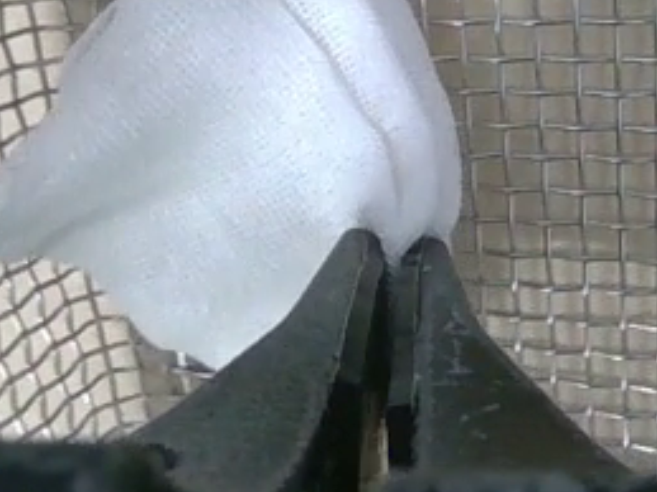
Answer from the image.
- Farther one, pixel [181, 462] or pixel [549, 194]?
= pixel [549, 194]
- Is pixel [295, 204] less than 7 centimetres from the camera? (yes/no)
= No
- Range to pixel [315, 455] (centimetres)? Just the number.
= 7.7
- how far is pixel [181, 462] from pixel [295, 204] in real life
Use centimetres. Just the number.
= 6.8
- What's the distance to pixel [135, 361] from the camera position (centimetres)? Just the number.
= 19.1
- Between pixel [120, 338] and pixel [305, 46], what's closest to the camera?
= pixel [305, 46]
